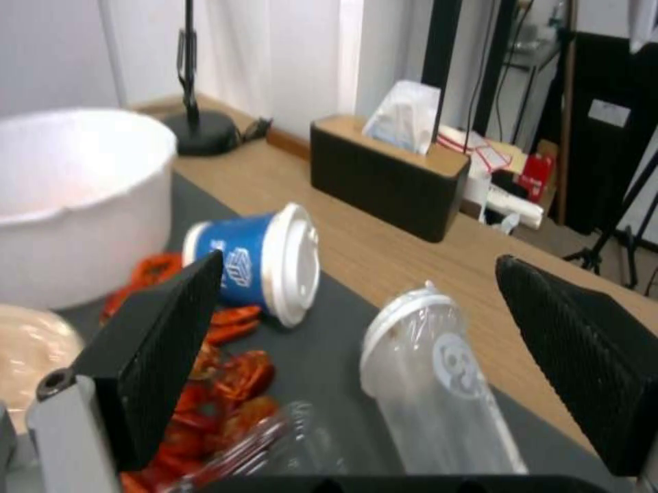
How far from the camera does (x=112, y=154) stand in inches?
17.19

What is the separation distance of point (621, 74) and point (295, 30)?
6.760ft

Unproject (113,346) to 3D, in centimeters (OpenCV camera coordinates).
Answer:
(-4.9, 1.7, 7.4)

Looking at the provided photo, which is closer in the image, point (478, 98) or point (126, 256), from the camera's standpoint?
point (126, 256)

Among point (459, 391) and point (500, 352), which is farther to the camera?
point (500, 352)

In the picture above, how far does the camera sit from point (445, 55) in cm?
59.6

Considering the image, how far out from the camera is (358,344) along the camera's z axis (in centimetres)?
33.0

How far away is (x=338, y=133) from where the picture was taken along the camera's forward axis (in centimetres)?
50.0

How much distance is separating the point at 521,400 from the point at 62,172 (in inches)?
21.89

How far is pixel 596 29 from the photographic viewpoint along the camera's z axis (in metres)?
1.82

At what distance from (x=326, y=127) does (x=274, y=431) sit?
36.2cm

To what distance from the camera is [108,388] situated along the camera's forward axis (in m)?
0.07

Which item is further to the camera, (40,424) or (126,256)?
(126,256)

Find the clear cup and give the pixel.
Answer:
(428, 384)

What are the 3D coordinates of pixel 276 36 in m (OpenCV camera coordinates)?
(-0.101, -0.290, 0.612)

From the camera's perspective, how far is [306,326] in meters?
0.34

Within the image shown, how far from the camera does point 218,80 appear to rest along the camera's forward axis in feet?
2.60

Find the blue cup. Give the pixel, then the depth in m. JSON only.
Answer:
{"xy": [253, 270], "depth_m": 0.299}

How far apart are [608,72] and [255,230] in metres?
2.30
